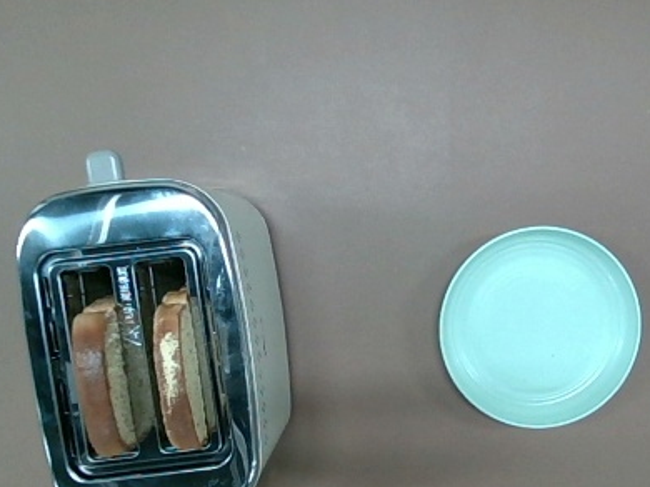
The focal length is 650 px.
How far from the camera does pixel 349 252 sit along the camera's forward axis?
2.093ft

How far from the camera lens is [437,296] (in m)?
0.631

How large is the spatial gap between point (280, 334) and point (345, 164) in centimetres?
17.5

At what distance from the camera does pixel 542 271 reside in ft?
2.014

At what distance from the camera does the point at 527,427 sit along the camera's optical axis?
0.624m

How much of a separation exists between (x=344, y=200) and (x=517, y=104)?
0.635 feet

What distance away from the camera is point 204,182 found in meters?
0.650

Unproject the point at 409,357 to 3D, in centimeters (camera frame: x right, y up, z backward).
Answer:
(8.5, -11.4, -63.5)

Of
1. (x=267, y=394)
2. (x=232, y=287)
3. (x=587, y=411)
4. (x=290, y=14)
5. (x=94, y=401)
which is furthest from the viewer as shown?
(x=290, y=14)

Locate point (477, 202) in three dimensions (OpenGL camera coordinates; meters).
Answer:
(0.150, 0.040, -0.626)

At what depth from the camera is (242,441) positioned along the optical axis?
47.1 centimetres

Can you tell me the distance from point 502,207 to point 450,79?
0.134m

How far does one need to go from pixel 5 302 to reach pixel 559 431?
0.563 m

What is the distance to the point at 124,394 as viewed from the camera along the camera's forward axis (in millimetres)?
453

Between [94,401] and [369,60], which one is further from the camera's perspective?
[369,60]

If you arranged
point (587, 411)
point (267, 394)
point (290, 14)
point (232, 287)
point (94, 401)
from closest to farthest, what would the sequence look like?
point (94, 401) → point (232, 287) → point (267, 394) → point (587, 411) → point (290, 14)

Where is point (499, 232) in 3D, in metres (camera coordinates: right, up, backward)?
(0.172, 0.011, -0.624)

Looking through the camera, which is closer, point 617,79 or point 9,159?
point 617,79

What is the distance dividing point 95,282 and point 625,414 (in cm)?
50.7

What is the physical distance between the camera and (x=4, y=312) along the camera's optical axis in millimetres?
671

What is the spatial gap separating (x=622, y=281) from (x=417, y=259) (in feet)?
0.660

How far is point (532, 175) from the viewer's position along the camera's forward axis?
0.620m

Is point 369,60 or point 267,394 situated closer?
point 267,394
